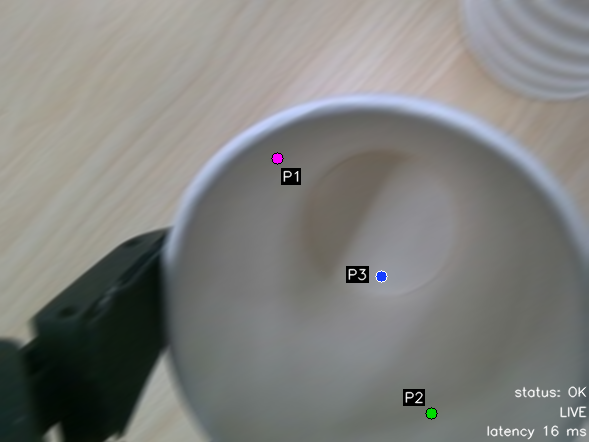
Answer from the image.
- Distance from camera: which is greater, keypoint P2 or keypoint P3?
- keypoint P3
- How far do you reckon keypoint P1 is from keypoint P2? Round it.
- 7 cm
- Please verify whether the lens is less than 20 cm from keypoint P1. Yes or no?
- yes
